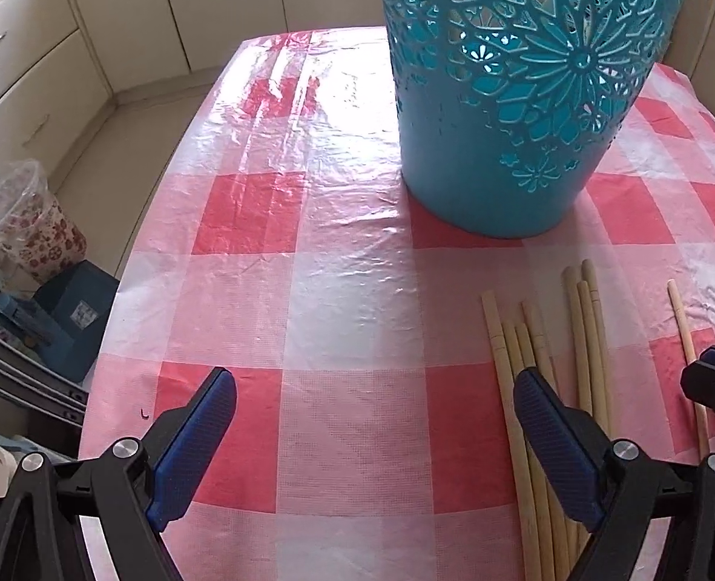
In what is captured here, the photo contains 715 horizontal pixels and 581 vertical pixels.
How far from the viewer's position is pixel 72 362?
556mm

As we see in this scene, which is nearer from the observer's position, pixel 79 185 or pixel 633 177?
pixel 633 177

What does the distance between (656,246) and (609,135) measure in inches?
3.59

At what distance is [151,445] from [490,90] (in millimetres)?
142

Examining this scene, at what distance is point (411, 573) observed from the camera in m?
0.100

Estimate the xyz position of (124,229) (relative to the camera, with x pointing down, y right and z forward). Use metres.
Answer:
(-0.144, -0.585, 0.793)

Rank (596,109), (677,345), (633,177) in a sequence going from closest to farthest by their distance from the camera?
(596,109) < (677,345) < (633,177)

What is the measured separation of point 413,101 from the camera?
135 millimetres

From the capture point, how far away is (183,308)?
6.23 inches

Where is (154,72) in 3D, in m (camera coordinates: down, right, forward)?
(-0.760, -0.740, 1.019)

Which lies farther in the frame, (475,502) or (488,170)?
(488,170)

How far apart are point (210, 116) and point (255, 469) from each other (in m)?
0.227

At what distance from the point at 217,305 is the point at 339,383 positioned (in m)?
0.066

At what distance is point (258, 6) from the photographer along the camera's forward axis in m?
0.847

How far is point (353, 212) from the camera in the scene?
18.4 centimetres

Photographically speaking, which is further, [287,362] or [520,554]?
[287,362]

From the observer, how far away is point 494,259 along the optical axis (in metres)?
0.165

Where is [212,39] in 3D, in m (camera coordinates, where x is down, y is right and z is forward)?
(-0.801, -0.483, 0.939)

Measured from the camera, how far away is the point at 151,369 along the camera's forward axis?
0.142 meters

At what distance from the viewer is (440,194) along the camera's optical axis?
165 millimetres

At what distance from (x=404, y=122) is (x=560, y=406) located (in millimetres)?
131

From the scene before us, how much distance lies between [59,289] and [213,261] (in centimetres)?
83.0

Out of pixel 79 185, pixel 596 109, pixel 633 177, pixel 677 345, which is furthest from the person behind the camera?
pixel 79 185
